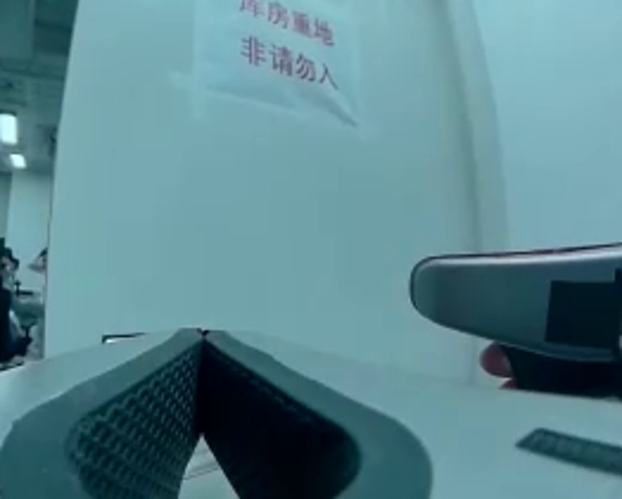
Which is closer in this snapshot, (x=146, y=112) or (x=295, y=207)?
(x=146, y=112)

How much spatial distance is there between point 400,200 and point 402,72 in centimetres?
25.3

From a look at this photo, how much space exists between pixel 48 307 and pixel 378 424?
0.325 metres

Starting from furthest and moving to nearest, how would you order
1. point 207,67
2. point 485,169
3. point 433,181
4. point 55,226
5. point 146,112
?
point 485,169 → point 433,181 → point 207,67 → point 146,112 → point 55,226

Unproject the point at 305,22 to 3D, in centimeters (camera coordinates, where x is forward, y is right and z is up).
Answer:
(48.3, 0.8, 33.9)

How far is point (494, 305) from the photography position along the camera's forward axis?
0.125 metres

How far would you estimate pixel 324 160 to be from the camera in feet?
1.678

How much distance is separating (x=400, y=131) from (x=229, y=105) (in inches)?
14.26

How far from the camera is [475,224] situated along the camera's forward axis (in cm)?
86.0

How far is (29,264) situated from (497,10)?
11.601ft

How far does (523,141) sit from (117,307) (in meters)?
0.852

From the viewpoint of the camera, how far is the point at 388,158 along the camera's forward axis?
619 mm

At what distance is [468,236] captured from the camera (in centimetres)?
84.2

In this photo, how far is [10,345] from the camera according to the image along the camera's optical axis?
7.238ft

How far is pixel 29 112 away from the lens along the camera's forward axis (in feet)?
7.018

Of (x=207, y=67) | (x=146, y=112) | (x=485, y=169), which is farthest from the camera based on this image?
(x=485, y=169)

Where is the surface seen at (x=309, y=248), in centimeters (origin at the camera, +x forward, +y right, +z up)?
(49.8, -0.1, 0.1)

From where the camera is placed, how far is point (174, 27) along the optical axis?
33.9 centimetres

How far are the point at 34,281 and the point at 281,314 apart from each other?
10.508 feet

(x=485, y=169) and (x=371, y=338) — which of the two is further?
(x=485, y=169)

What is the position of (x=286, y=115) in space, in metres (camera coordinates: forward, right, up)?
(0.461, -0.028, 0.177)

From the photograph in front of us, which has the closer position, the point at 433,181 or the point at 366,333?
the point at 366,333

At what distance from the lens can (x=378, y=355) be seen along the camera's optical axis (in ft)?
2.024
